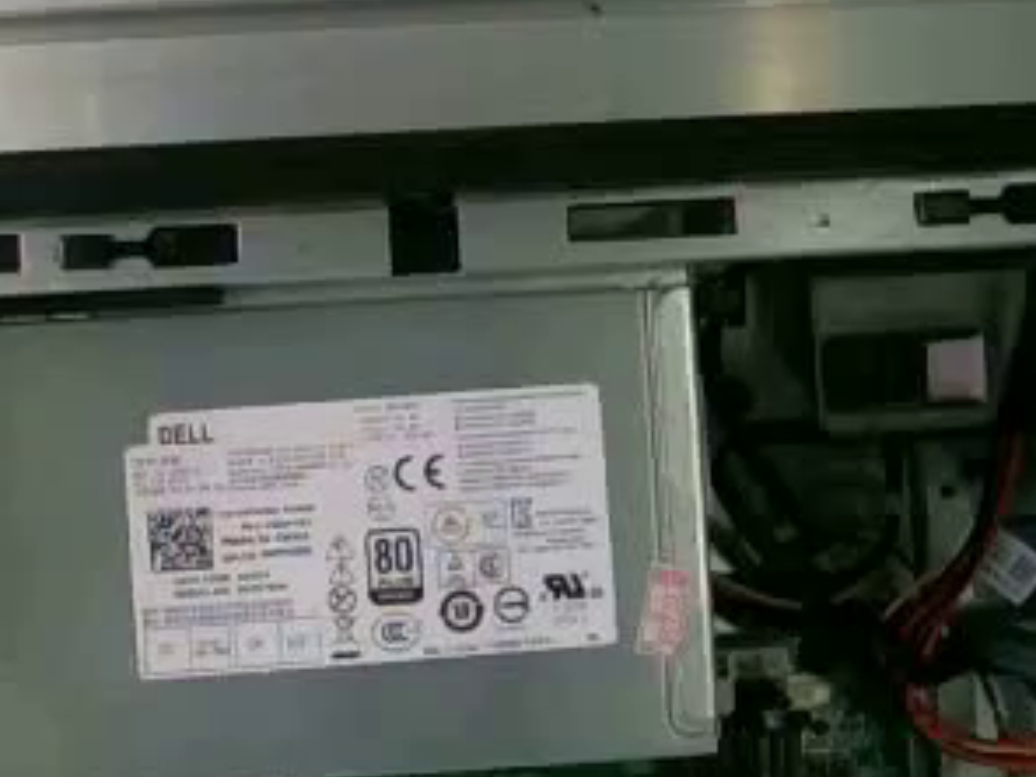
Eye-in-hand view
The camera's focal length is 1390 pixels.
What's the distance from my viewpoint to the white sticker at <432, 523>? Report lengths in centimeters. Approximately 22.3 cm.
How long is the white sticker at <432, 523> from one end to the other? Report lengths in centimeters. Approximately 7.6 cm.
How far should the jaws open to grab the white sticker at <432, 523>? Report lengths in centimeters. Approximately 4.3 cm.
